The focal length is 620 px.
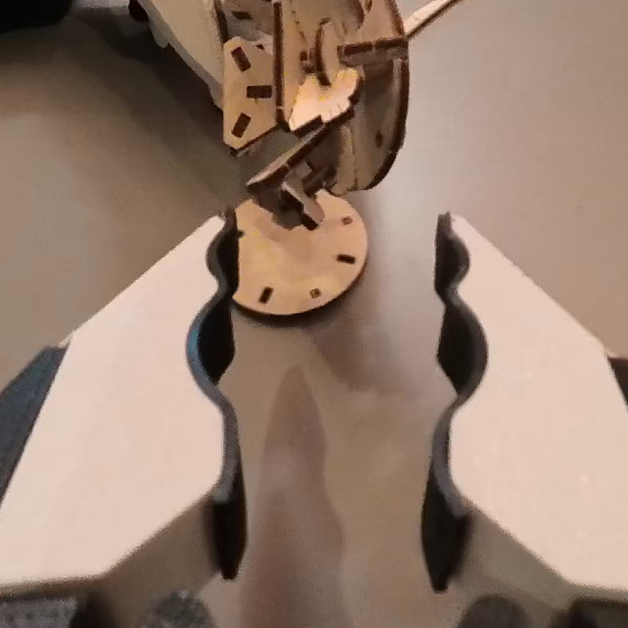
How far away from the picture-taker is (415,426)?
0.180 meters

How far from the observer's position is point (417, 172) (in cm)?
22.5

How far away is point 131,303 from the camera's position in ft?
0.339

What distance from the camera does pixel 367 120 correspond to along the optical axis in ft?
0.450

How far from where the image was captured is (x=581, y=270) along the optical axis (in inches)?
7.72

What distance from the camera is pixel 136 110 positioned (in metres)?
0.265

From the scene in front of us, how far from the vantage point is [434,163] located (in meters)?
0.227
